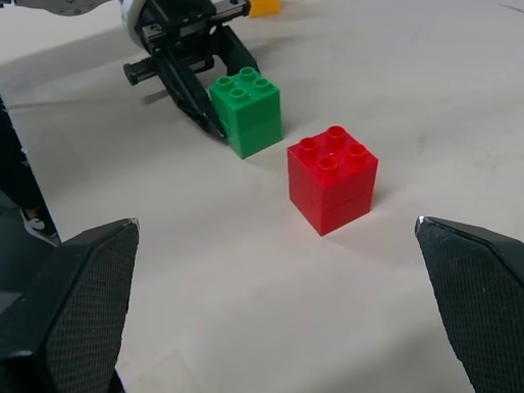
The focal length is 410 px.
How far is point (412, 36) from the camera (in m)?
0.322
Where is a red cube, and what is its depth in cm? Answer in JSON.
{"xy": [331, 178], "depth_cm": 17.9}
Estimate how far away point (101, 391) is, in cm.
7.3
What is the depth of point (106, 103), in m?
0.306
